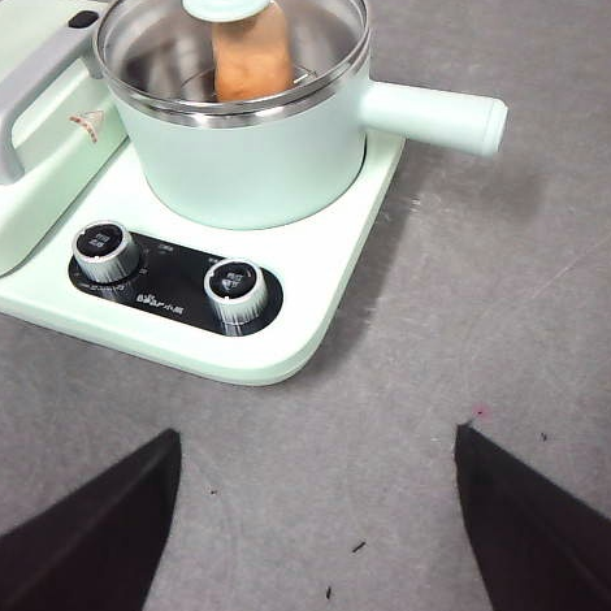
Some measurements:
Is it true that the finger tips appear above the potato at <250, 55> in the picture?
No.
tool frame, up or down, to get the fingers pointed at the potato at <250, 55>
The gripper should go up.
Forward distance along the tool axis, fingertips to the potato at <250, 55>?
261 mm along the approach axis.
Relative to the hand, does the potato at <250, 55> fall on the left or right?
That's left.
